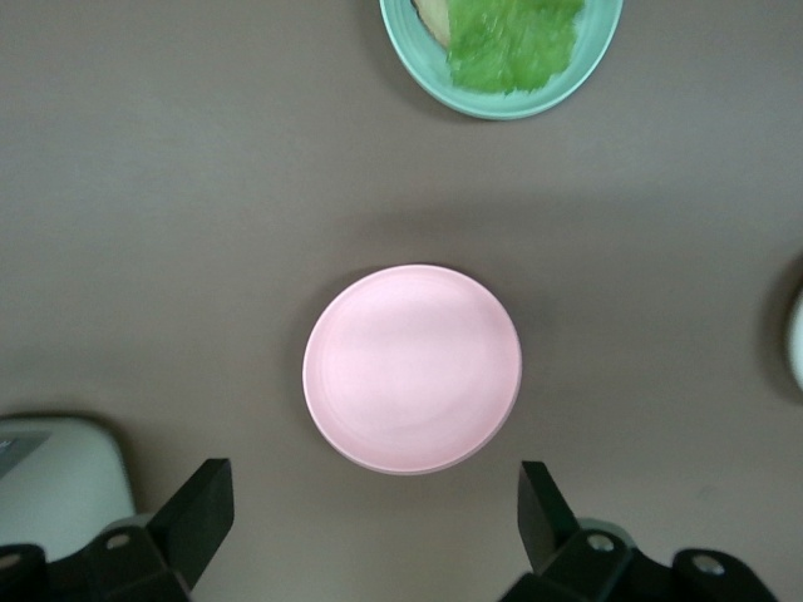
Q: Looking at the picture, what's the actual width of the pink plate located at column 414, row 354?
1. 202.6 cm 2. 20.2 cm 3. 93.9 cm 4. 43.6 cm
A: 2
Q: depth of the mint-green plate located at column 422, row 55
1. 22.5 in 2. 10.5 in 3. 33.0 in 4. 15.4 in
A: 4
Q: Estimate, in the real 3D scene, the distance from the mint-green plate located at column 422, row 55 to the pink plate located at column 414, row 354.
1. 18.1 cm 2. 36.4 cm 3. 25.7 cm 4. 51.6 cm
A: 3
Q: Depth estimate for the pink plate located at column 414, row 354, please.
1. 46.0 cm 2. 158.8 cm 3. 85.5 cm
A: 1
